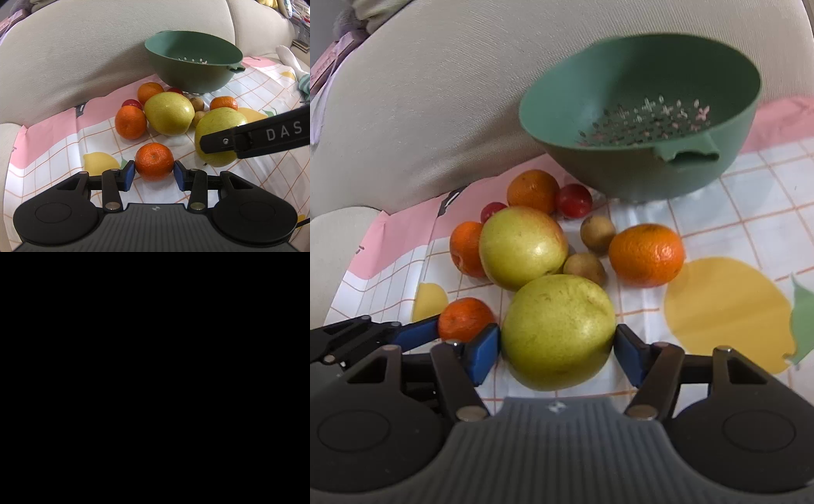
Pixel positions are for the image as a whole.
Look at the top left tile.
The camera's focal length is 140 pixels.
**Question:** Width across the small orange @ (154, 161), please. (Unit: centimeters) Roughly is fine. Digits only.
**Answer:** 4

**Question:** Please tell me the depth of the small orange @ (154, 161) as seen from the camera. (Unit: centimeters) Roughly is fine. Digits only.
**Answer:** 14

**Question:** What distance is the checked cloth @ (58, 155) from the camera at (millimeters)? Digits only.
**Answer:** 200

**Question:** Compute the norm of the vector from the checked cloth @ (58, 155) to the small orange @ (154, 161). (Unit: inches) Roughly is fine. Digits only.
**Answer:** 7

